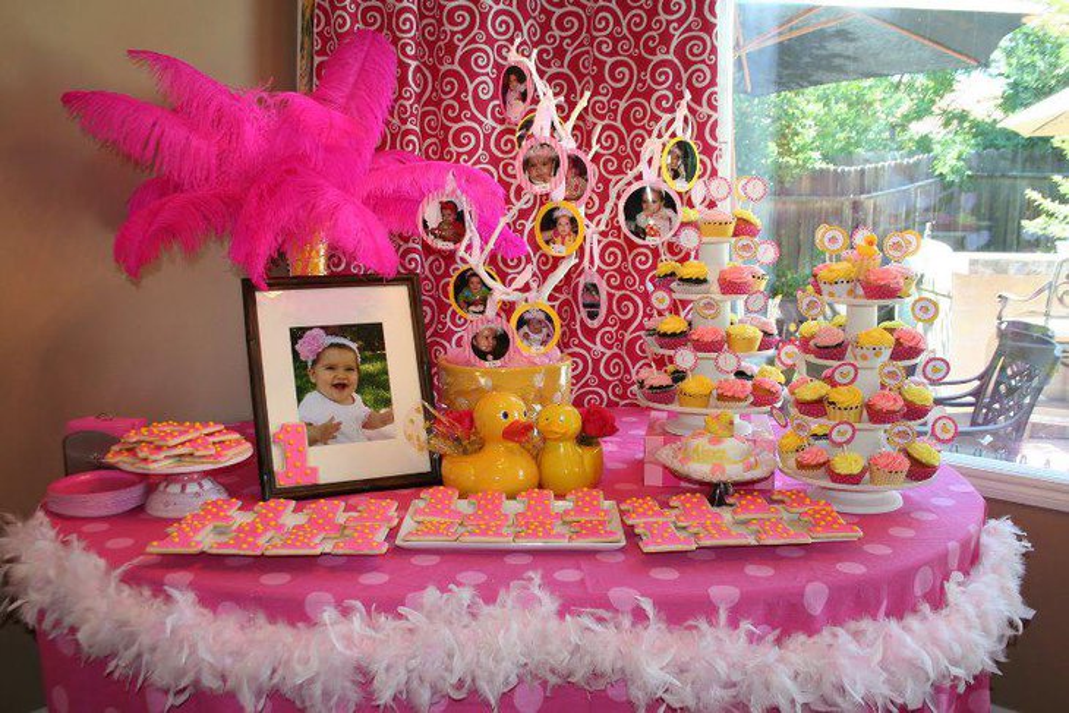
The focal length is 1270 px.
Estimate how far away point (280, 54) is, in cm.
313.6
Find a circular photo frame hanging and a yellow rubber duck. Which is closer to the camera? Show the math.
Circular photo frame hanging: pixel (649, 213), depth: about 283.3 cm
Yellow rubber duck: pixel (495, 450), depth: about 248.2 cm
Depths: 248.2 < 283.3
Closer to the camera: yellow rubber duck
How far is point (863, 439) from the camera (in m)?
2.410
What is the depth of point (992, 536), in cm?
239.5
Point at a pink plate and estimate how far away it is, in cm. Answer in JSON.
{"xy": [97, 494], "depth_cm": 237.6}
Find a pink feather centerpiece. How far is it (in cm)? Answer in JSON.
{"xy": [274, 166], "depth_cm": 252.6}
